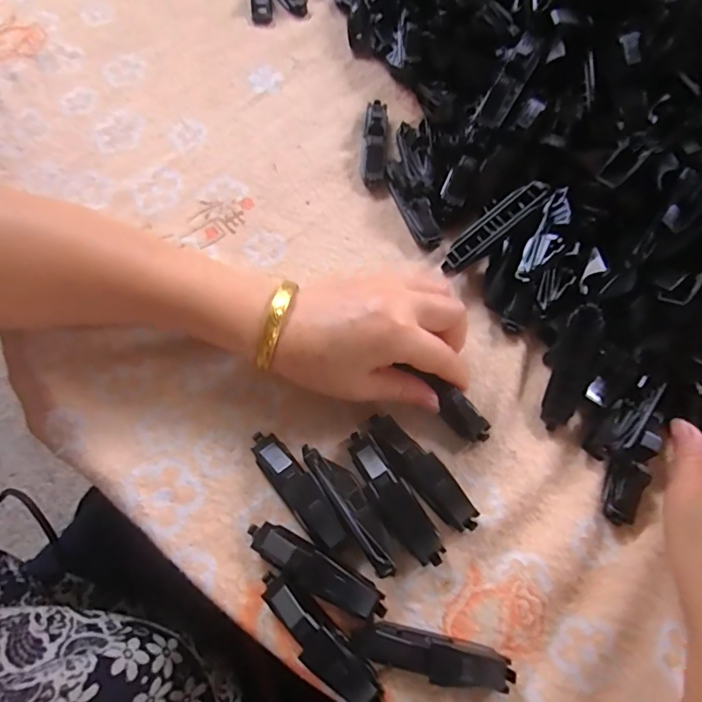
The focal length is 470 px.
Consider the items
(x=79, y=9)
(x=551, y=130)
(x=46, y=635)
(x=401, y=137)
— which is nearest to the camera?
(x=46, y=635)

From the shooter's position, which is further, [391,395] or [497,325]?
[497,325]

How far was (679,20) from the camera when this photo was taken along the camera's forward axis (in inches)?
11.06

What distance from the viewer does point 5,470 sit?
3.236 ft

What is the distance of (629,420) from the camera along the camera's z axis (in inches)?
10.97

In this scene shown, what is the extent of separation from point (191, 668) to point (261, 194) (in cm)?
31.9

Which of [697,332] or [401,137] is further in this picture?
[401,137]

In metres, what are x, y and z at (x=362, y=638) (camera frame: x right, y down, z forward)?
(0.006, 0.150, 0.247)

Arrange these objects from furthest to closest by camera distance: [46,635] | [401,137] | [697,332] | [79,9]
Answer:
1. [79,9]
2. [401,137]
3. [697,332]
4. [46,635]

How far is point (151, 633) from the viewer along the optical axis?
11.01 inches

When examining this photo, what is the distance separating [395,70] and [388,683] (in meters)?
0.44

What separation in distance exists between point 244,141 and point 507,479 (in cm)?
31.0

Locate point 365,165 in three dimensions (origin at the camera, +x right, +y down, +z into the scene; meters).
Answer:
(0.011, -0.142, 0.360)

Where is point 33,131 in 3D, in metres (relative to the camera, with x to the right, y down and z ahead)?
(-0.243, -0.168, 0.361)

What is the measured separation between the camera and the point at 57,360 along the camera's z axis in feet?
0.95

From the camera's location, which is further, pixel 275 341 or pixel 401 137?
pixel 401 137

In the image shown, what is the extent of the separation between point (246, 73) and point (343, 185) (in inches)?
5.31

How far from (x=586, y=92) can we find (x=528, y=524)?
0.949 ft

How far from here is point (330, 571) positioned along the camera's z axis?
244mm

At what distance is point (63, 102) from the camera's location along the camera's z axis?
37.1 cm

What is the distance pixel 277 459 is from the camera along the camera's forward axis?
0.27 meters

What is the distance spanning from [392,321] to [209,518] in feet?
0.50

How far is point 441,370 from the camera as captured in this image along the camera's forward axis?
10.63 inches
